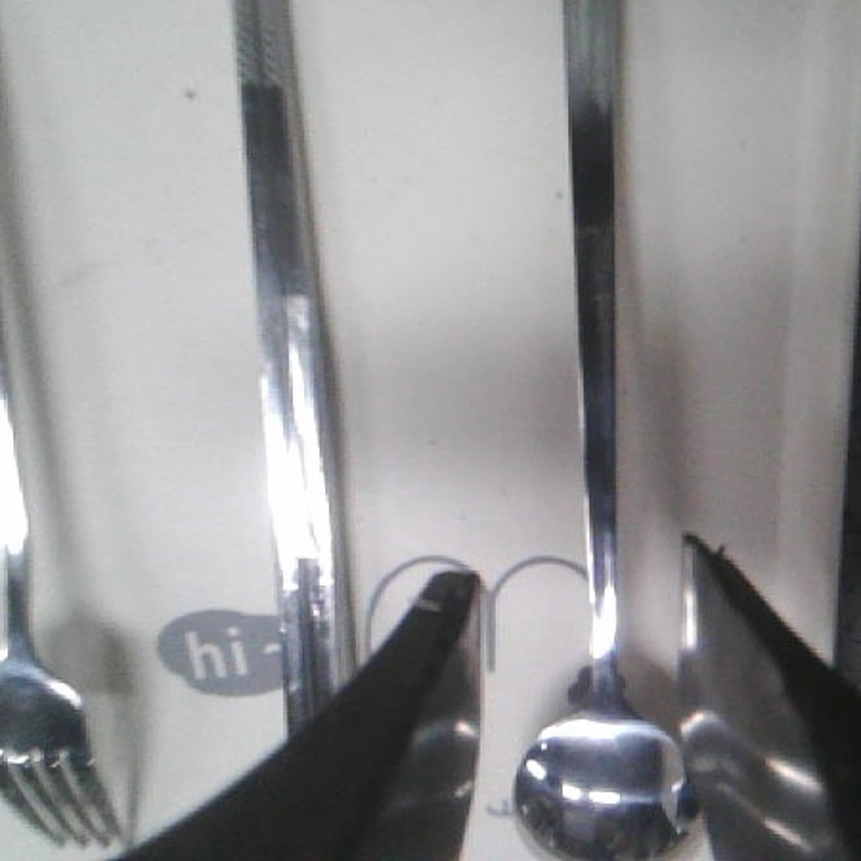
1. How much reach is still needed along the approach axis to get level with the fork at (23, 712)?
Roughly 4 centimeters ahead of the tips.
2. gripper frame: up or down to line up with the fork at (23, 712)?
Move down.
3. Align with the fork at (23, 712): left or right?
For the fork at (23, 712), it's left.
